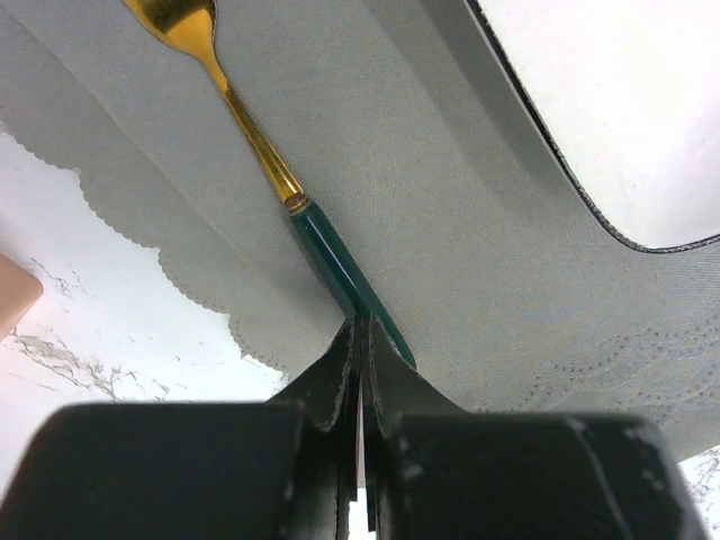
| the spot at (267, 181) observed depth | 0.144 m |
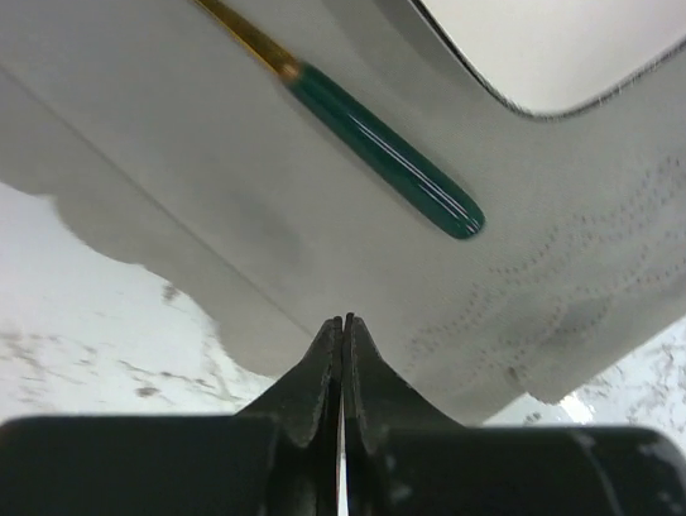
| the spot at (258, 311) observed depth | 0.202 m |
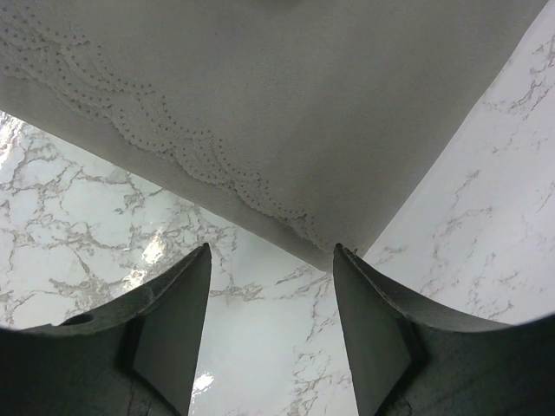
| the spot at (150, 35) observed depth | 0.154 m |
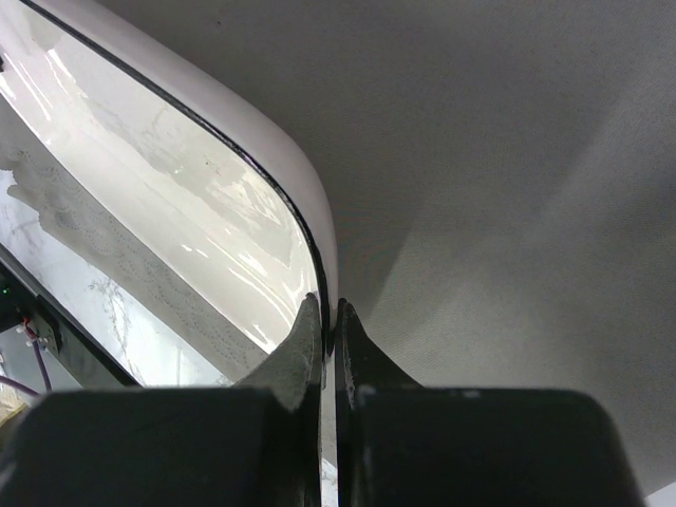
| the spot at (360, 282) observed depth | 0.193 m |
